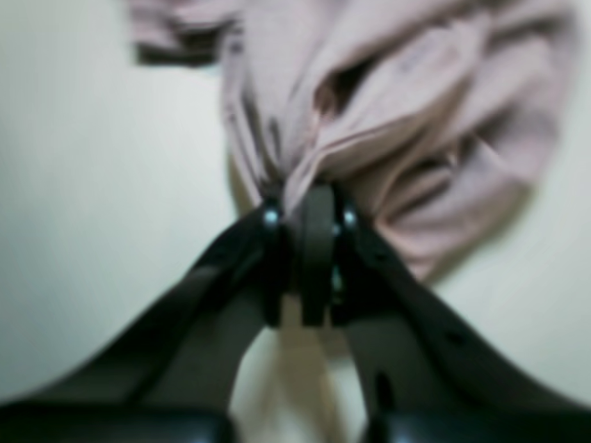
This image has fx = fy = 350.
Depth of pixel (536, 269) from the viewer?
About 14.5 cm.
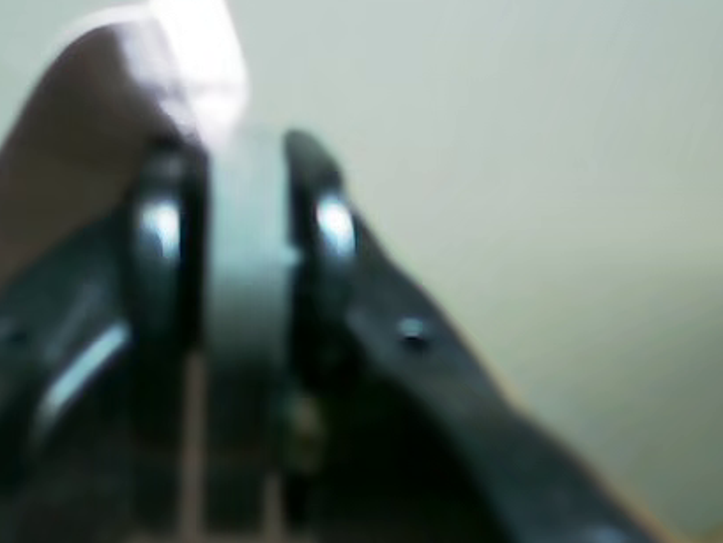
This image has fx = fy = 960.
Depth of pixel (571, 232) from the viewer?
About 56.6 cm.
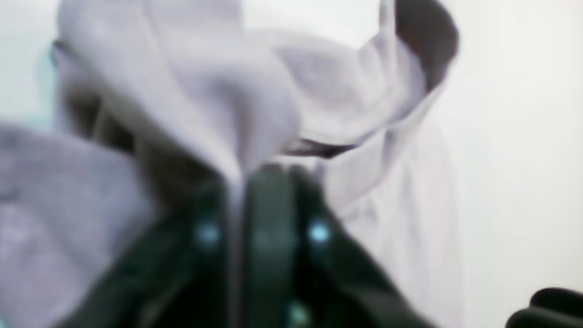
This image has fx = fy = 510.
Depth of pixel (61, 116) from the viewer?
About 12.9 cm.
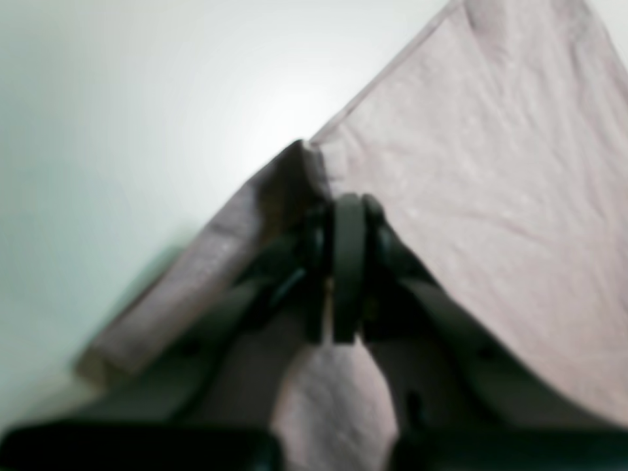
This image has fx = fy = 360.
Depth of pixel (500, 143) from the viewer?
About 20.8 cm.
